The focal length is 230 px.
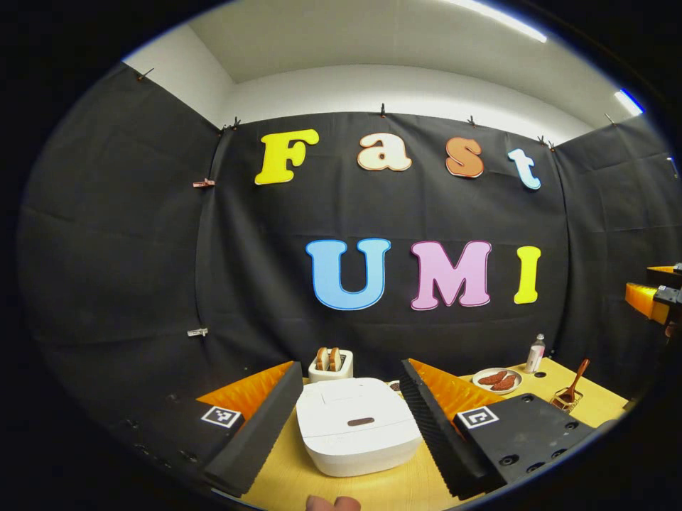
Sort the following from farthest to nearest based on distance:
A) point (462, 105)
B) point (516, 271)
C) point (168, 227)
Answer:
point (462, 105) → point (516, 271) → point (168, 227)

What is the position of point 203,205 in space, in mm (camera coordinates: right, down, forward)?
(-638, -266, 893)

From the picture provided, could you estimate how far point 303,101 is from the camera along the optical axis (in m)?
0.96

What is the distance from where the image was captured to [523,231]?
79.3 cm

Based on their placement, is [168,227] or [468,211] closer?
[168,227]

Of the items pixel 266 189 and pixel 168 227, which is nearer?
pixel 168 227

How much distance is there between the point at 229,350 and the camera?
2.788 ft

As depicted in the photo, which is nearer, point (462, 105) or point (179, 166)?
point (179, 166)

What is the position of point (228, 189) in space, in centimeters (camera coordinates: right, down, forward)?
(-51.6, -34.6, 90.9)

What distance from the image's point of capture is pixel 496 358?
76.8 cm

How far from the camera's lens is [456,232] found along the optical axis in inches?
32.65

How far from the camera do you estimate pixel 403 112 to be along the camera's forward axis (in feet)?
2.93

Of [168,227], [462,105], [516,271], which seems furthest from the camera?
[462,105]

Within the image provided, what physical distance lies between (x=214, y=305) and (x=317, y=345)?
48.8 cm

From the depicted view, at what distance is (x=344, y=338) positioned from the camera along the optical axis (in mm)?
852

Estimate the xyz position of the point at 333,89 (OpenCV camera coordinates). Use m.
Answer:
(-0.053, -1.073, 0.963)

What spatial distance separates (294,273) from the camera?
88.6 cm

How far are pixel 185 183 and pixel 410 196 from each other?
967 mm

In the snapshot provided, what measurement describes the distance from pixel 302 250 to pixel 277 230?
14.0cm

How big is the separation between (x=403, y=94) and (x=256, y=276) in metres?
1.31

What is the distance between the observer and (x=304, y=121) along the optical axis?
0.93 m

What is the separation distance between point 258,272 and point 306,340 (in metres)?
0.37

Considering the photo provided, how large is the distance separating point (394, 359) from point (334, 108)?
1372mm
